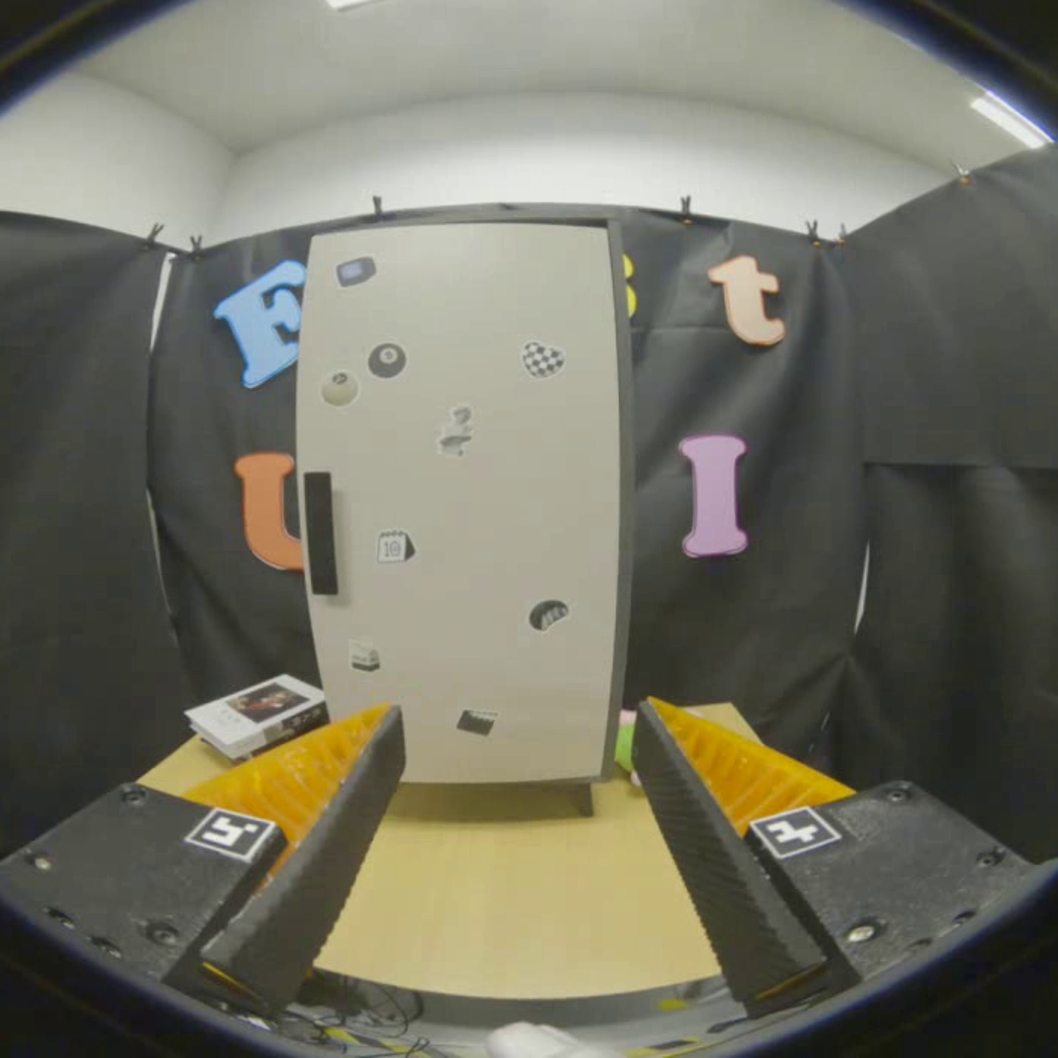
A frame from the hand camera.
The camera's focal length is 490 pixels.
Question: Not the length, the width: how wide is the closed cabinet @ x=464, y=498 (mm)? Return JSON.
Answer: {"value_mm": 388}

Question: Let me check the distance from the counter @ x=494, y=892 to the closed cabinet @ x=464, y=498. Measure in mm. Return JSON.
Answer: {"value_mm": 582}

